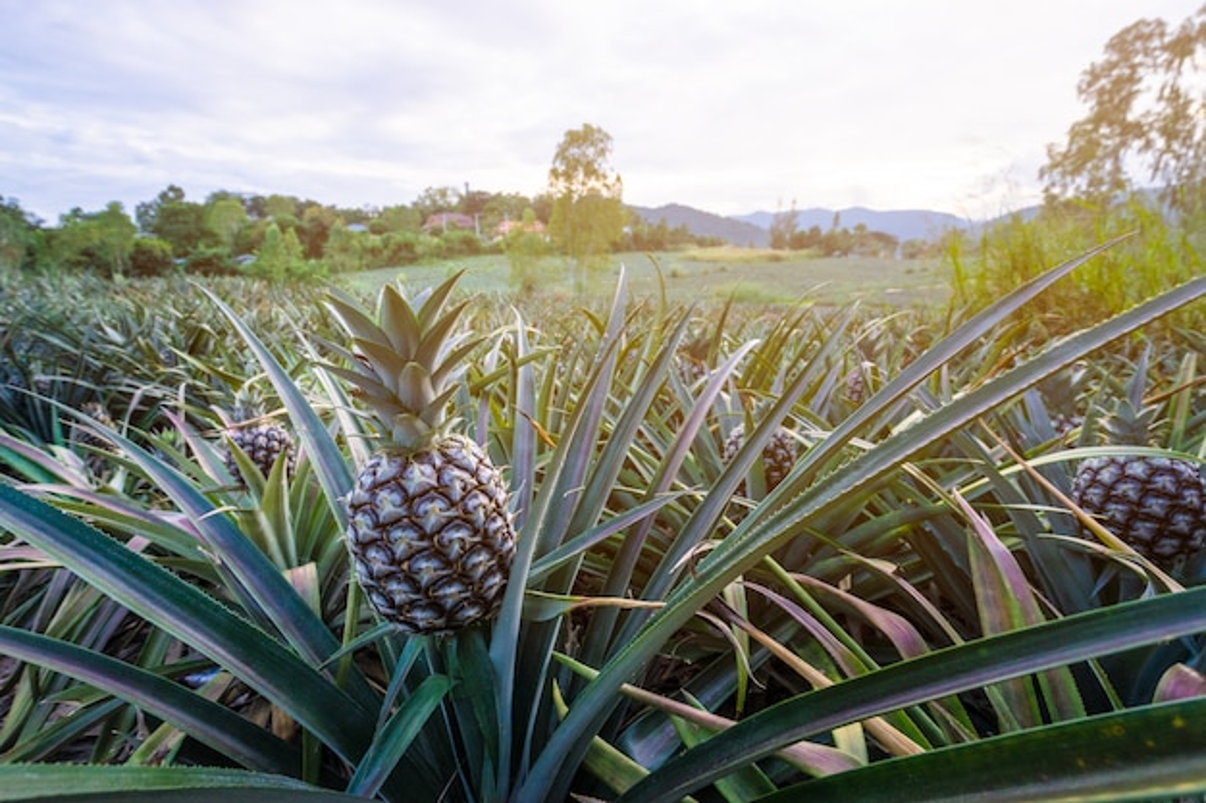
How far away from the viewer does the pineapple crown seen at <405, 359> sit? Report lengths in centimeters. -> 56.4
So how far away from us is the pineapple seen at <422, 472> in this picture? Report lengths in centimeters. -> 55.5
From this vantage point, how far off is the point at <120, 678>? Report lengths in centimeters. -> 54.5
What's the distance between the pineapple crown seen at <405, 359> and the pineapple seen at <422, 472>? Report lengths in centimeters. -> 9.0
Depth of the point at <484, 526> from the viewer? Report lengths in centimeters. -> 56.1
